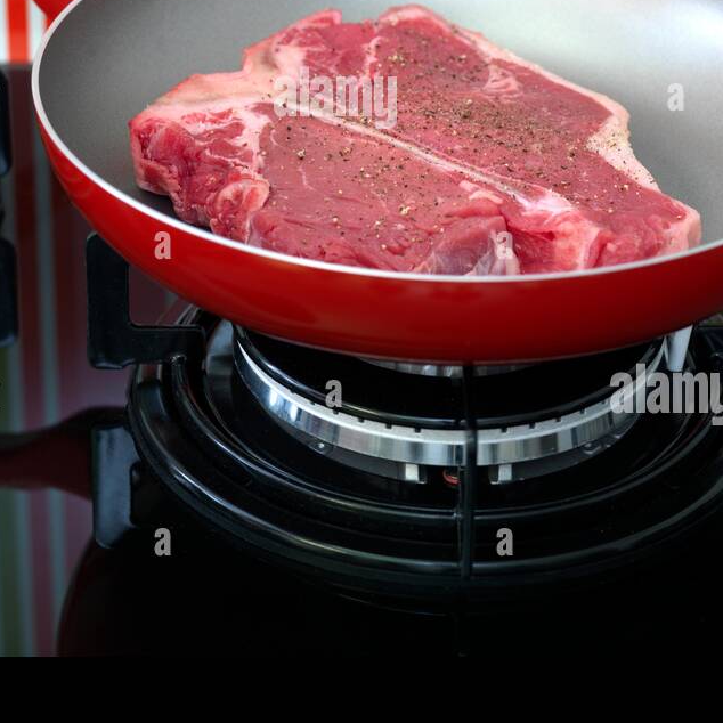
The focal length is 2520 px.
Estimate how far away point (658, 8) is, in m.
0.943
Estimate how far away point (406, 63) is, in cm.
90.6
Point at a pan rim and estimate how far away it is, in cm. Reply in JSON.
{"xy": [453, 278], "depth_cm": 71.4}
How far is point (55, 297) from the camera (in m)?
0.894
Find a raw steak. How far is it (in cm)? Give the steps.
Pixel: (405, 156)
Edges: (133, 121), (699, 219)
Apparent size = sqrt((699 - 133)**2 + (219 - 121)**2) = 574 px
Real size ~ 19.3 cm
Depth = focal length * real size / apparent size = 2520 * 19.3 / 574 = 84.7 cm
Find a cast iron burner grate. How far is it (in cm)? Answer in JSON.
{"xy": [449, 493], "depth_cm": 76.8}
